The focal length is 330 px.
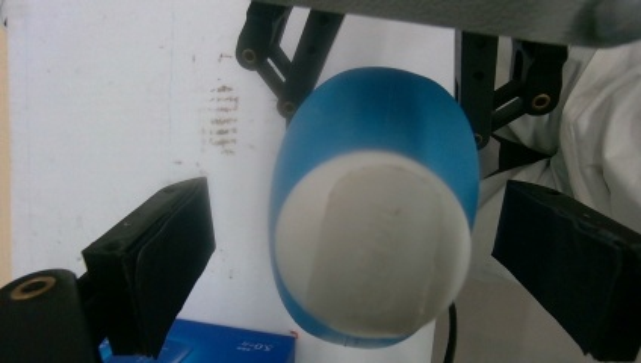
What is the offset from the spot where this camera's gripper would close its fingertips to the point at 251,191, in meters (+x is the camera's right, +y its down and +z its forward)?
(-0.083, 0.003, 0.237)

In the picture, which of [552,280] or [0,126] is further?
[0,126]

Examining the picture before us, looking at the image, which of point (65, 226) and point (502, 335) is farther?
point (502, 335)

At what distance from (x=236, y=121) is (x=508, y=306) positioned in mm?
1036

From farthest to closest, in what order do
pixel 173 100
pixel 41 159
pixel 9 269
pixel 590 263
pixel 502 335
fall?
1. pixel 502 335
2. pixel 9 269
3. pixel 41 159
4. pixel 173 100
5. pixel 590 263

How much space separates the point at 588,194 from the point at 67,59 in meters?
0.626

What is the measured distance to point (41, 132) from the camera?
1.241ft

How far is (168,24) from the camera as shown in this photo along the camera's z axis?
1.142 ft

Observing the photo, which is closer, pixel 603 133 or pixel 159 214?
pixel 159 214

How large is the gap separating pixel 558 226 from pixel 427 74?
266mm

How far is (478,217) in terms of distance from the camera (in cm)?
46.2

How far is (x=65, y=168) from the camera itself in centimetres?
37.8

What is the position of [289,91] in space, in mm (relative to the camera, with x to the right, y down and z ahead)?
(-11, -31, 113)

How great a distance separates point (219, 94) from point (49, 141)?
8.51 inches

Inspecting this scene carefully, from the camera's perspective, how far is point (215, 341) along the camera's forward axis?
33.4cm

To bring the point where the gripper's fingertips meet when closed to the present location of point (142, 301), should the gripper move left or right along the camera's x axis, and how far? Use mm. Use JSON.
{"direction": "left", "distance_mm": 50}

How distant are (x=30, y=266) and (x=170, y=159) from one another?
0.229 m

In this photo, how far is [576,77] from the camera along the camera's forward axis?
1.286ft

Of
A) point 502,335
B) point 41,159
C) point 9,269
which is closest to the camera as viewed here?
point 41,159

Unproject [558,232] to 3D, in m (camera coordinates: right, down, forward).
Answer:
(0.062, 0.013, 0.085)

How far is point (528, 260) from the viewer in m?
0.097

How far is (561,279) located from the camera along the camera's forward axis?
0.276ft

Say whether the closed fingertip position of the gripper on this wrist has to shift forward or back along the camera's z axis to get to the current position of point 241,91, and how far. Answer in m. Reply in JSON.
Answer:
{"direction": "forward", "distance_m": 0.230}

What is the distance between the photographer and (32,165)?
0.383 meters

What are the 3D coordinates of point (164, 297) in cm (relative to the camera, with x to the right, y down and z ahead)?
(-4.0, 2.9, 8.3)

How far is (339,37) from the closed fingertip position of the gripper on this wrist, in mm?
263
